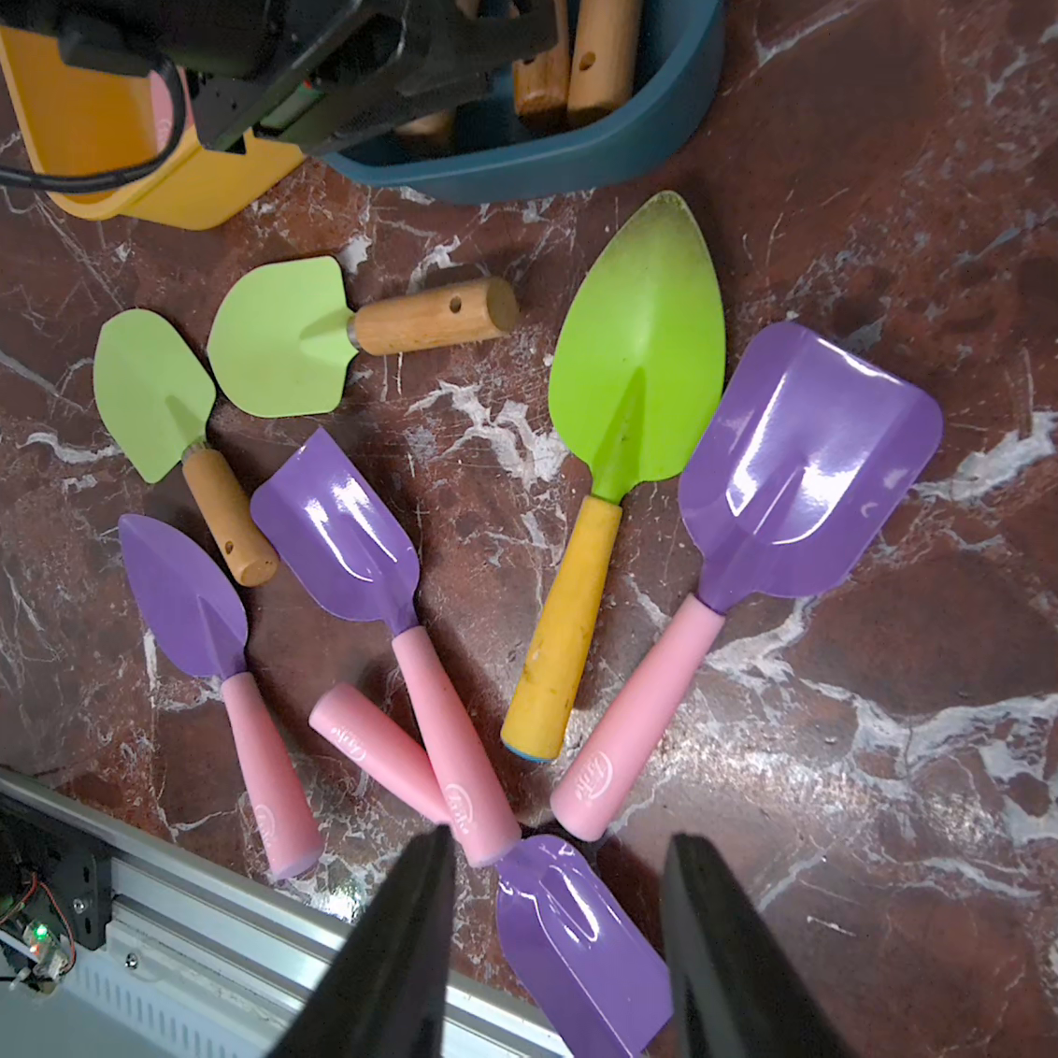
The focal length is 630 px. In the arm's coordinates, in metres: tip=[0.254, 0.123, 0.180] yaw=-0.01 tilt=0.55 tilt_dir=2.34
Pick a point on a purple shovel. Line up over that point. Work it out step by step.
Purple shovel: pixel (335, 534)
Where the gripper would land: (728, 610)
Gap right in the picture ≈ -0.190 m
Gap up in the picture ≈ 0.018 m
Picture right, in the arm's axes = (cos(yaw), sin(yaw)) = (cos(-0.01), sin(-0.01)) = (1.000, -0.010)
Picture up, in the arm's axes = (-sin(yaw), cos(yaw)) = (0.010, 1.000)
Move = gap right · picture right + gap up · picture up = -0.190 · (1.000, -0.010) + 0.018 · (0.010, 1.000) = (-0.190, 0.020) m
Target = tip + move = (0.254, 0.123) + (-0.190, 0.020) = (0.064, 0.143) m
Distance to move = √((-0.190)² + 0.020²) = 0.191 m
Lined up already (within 0.02 m)? 0.191 ≥ 0.02, so no
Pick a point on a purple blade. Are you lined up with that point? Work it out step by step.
Purple blade: pixel (822, 436)
Where the gripper would land: (728, 610)
Gap right in the picture ≈ 0.031 m
Gap up in the picture ≈ 0.062 m
Picture right, in the arm's axes = (cos(yaw), sin(yaw)) = (cos(-0.01), sin(-0.01)) = (1.000, -0.010)
Picture up, in the arm's axes = (-sin(yaw), cos(yaw)) = (0.010, 1.000)
Move = gap right · picture right + gap up · picture up = 0.031 · (1.000, -0.010) + 0.062 · (0.010, 1.000) = (0.032, 0.062) m
Target = tip + move = (0.254, 0.123) + (0.032, 0.062) = (0.286, 0.185) m
Distance to move = √(0.032² + 0.062²) = 0.070 m
Lined up (within 0.02 m)? 0.070 ≥ 0.02, so no
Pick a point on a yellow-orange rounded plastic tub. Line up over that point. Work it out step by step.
Yellow-orange rounded plastic tub: pixel (80, 113)
Where the gripper would land: (728, 610)
Gap right in the picture ≈ -0.327 m
Gap up in the picture ≈ 0.218 m
Picture right, in the arm's axes = (cos(yaw), sin(yaw)) = (cos(-0.01), sin(-0.01)) = (1.000, -0.010)
Picture up, in the arm's axes = (-sin(yaw), cos(yaw)) = (0.010, 1.000)
Move = gap right · picture right + gap up · picture up = -0.327 · (1.000, -0.010) + 0.218 · (0.010, 1.000) = (-0.325, 0.221) m
Target = tip + move = (0.254, 0.123) + (-0.325, 0.221) = (-0.071, 0.344) m
Distance to move = √((-0.325)² + 0.221²) = 0.393 m
Lined up already (within 0.02 m)? 0.393 ≥ 0.02, so no
